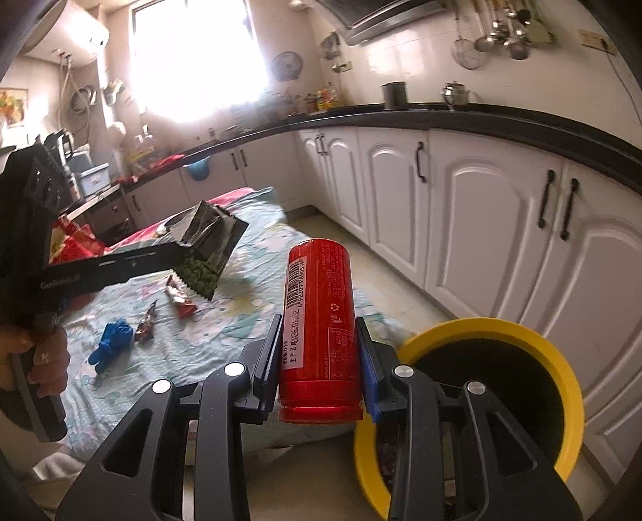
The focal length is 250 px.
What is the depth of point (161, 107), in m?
1.477
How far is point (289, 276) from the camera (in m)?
0.121
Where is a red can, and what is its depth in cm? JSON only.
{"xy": [319, 382], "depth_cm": 8.3}
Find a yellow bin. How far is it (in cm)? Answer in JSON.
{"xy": [453, 360], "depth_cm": 27.2}
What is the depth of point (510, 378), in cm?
23.4
